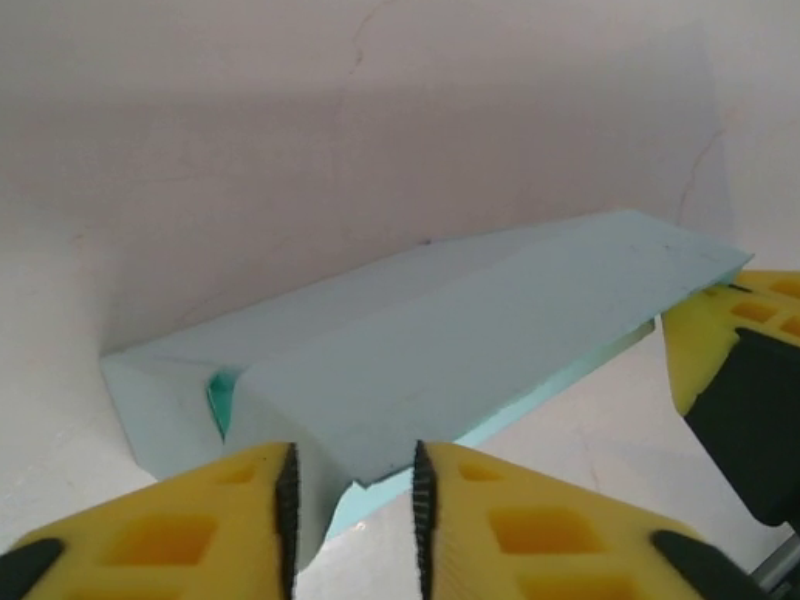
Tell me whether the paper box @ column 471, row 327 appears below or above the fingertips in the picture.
The paper box @ column 471, row 327 appears above the fingertips in the picture.
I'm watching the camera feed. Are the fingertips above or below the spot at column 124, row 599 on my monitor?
The fingertips appear above the spot at column 124, row 599 in the photo.
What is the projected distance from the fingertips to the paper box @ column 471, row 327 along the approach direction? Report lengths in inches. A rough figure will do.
Something like 2 in.
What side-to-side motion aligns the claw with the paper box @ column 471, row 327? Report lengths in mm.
Approximately 26 mm to the right.
